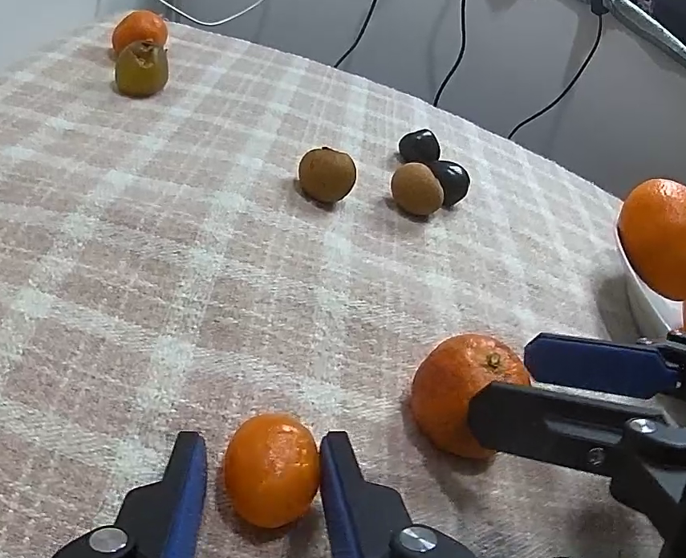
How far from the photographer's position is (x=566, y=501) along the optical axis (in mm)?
155

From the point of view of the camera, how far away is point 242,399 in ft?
0.457

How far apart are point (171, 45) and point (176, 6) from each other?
248mm

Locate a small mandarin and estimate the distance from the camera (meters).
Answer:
[270,470], 0.107 meters

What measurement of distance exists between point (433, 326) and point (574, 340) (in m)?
0.057

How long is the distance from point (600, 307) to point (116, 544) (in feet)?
0.919

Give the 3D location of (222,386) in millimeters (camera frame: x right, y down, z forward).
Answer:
(-35, 32, 140)

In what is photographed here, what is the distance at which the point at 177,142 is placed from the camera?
0.228 m

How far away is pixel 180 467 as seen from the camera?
0.097m

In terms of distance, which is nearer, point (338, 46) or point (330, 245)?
point (330, 245)

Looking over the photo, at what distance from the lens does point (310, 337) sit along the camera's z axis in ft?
0.549

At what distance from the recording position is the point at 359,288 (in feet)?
0.633

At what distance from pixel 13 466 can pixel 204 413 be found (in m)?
0.056

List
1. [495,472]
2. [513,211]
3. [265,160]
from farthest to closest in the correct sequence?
[513,211]
[265,160]
[495,472]

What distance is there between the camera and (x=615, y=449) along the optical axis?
100 mm

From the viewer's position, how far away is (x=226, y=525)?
11.0 centimetres

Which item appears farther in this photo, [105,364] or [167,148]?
[167,148]

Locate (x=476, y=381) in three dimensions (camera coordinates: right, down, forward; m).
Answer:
(0.040, 0.029, 0.141)

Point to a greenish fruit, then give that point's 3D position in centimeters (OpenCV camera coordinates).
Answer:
(140,70), at (-10.9, -12.1, 24.4)
